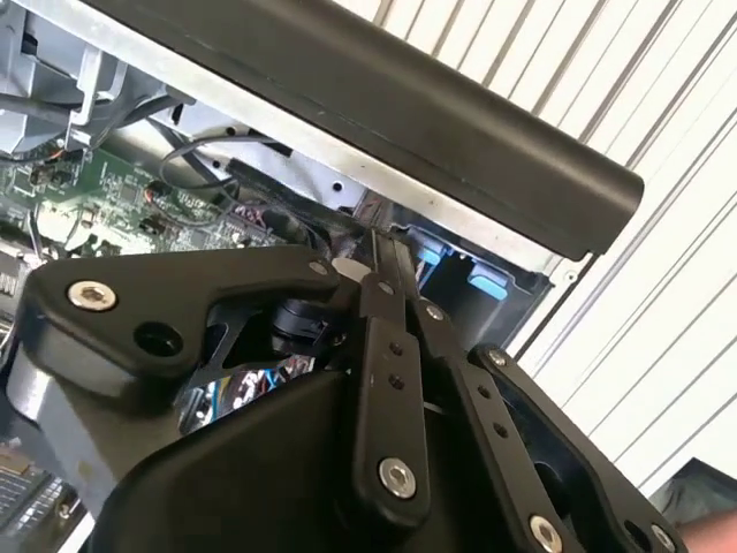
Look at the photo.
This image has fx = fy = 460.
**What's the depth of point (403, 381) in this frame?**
8.6 centimeters

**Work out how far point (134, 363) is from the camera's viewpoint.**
6.5 centimeters

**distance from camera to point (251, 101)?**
16.0 centimeters

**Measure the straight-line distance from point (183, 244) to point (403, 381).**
30.1 centimeters

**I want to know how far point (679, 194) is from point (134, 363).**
36.5 centimeters

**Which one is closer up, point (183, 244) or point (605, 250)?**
point (605, 250)

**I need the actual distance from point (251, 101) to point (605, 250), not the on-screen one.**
14.0 centimeters

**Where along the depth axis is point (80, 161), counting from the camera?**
33.0 centimeters

